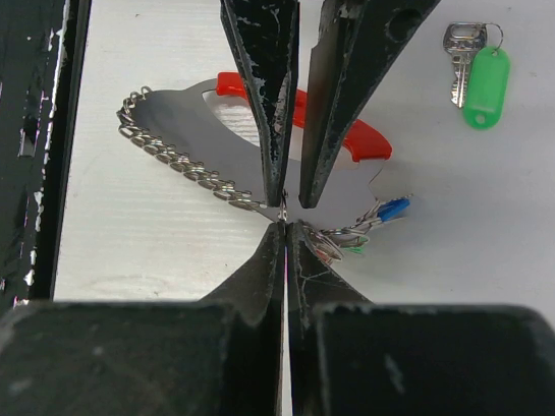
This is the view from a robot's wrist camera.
Input: Swinging the camera to the left, is the green tag seen at x=490, y=69 lost from view earlier or later than the middle of the current shot?
a) later
b) earlier
Output: b) earlier
Input: Does moving the small key seen at x=465, y=39 to the image centre require increasing its x-coordinate?
a) no
b) yes
Output: a) no
Input: Splitting the photo down the middle, which half would be wrong to throw away if the small key seen at x=465, y=39 is needed, right or left?
a) right
b) left
Output: a) right
Input: Where would the green tag seen at x=490, y=69 land, top or bottom, once the image is given a quarter-turn clockwise?
a) top
b) bottom
Output: b) bottom
